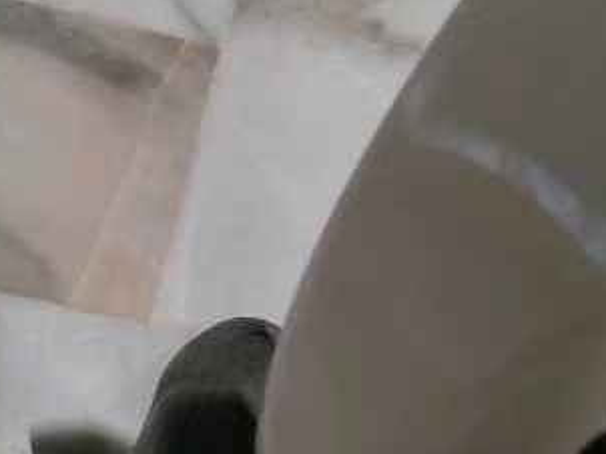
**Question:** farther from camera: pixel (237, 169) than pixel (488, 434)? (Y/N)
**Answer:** Y.

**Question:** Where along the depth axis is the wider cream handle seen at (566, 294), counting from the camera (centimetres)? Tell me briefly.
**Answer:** Roughly 7.5 cm from the viewpoint.

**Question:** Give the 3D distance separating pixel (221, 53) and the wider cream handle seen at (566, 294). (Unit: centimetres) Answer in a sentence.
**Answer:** It's about 64.0 cm.

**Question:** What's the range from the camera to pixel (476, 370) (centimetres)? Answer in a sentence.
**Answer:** It's 7.5 cm away.

